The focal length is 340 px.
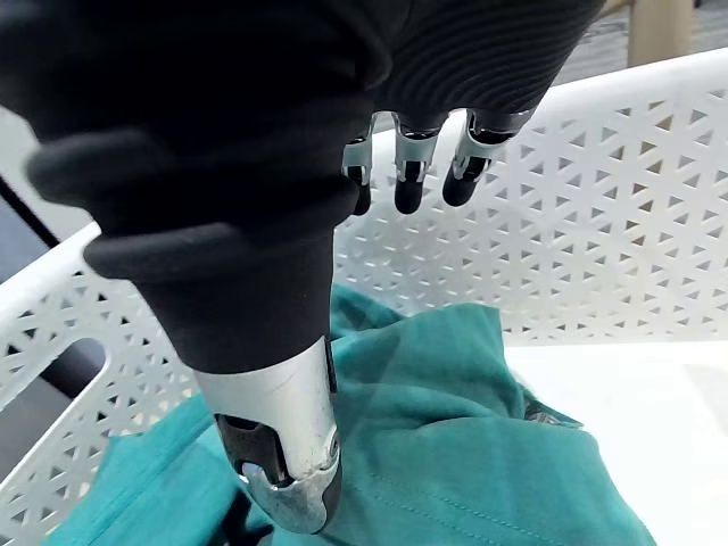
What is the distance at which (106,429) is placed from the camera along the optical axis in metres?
0.167

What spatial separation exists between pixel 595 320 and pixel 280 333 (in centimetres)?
21.8

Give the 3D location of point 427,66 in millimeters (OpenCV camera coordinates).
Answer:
(14, -42, 65)

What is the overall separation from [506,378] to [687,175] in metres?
0.122

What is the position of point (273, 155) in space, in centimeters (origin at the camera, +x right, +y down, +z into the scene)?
(-1.2, -1.9, 4.8)

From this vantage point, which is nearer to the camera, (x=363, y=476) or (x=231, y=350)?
(x=231, y=350)

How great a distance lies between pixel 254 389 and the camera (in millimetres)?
64

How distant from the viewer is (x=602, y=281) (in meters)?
0.192

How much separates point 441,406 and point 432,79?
0.381 feet

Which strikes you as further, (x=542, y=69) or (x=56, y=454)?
(x=56, y=454)

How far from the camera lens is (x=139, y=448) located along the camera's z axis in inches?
5.78

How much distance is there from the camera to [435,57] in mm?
63

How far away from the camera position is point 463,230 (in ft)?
0.628

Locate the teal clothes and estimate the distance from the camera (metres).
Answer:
[478, 454], 0.121 metres

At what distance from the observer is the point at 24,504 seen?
0.450 feet

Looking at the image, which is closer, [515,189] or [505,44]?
[505,44]

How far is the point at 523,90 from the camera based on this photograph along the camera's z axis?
75 millimetres
